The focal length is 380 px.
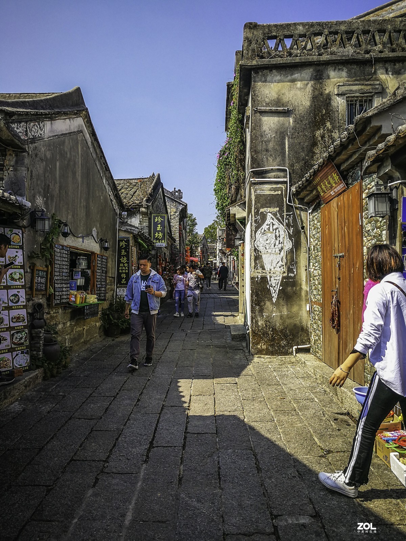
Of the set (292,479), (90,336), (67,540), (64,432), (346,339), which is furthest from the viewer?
(90,336)

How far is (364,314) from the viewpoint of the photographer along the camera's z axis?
2.85 metres

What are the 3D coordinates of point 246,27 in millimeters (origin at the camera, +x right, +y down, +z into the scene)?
(932, -5220, 8211)

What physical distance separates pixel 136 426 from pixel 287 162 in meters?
6.19

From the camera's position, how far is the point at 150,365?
7141 millimetres

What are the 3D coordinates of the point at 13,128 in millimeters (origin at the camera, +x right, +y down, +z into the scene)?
(-2856, -2134, 5758)

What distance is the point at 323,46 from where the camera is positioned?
806 centimetres

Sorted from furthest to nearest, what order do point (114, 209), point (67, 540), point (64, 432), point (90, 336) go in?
point (114, 209), point (90, 336), point (64, 432), point (67, 540)

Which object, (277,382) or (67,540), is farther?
(277,382)

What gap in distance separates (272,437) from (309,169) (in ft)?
19.4

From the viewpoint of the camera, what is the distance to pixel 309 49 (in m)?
8.10

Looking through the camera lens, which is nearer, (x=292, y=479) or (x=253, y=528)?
(x=253, y=528)

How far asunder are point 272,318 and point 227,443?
441cm

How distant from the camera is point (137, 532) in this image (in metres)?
2.50

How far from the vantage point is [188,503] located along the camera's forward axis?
283cm

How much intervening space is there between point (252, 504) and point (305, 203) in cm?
634

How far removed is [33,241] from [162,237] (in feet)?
37.3

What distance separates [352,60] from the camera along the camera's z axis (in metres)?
7.92

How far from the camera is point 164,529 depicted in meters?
2.54

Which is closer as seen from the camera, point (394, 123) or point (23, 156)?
point (394, 123)

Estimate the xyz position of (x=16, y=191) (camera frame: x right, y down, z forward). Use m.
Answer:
(-2.93, -1.24, 5.99)

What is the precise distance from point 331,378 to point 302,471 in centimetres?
106

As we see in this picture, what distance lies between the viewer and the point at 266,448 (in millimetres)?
3773
